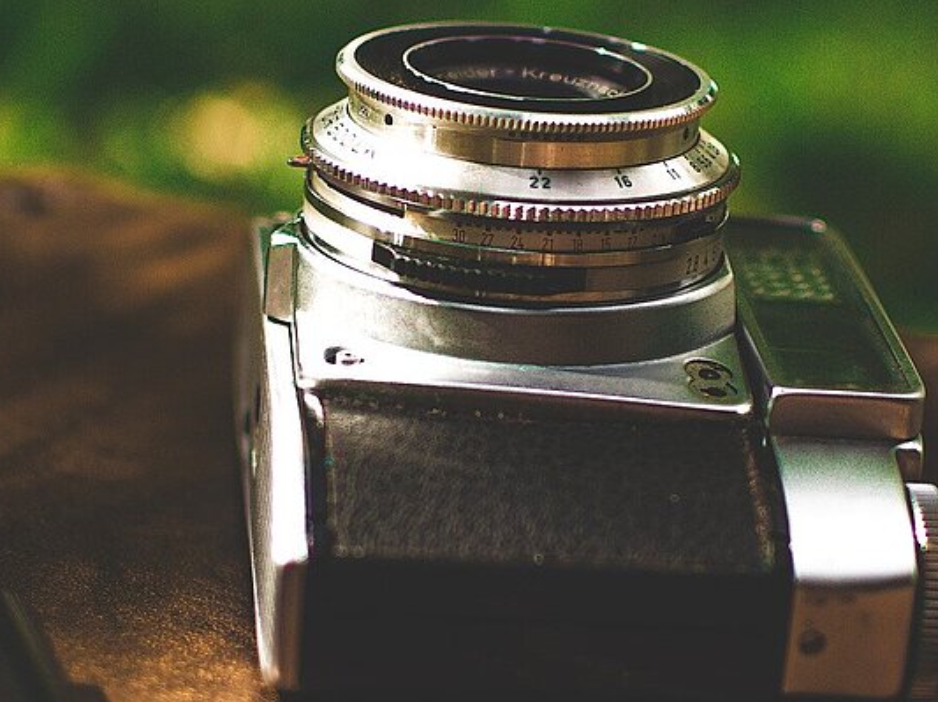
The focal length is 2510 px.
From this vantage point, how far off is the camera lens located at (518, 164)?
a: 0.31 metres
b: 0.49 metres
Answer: a
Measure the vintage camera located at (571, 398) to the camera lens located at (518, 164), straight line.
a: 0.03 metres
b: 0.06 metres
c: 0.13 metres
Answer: a
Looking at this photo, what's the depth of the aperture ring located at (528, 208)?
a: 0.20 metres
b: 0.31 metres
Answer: b
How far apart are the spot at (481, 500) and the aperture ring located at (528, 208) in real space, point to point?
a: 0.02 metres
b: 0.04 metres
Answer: b
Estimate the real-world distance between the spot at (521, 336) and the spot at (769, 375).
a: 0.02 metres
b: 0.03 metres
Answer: b
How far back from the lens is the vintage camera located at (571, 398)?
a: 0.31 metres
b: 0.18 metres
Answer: a
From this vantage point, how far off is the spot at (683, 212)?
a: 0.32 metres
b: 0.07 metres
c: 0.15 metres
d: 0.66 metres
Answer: a
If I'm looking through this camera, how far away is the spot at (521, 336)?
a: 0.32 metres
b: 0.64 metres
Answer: a
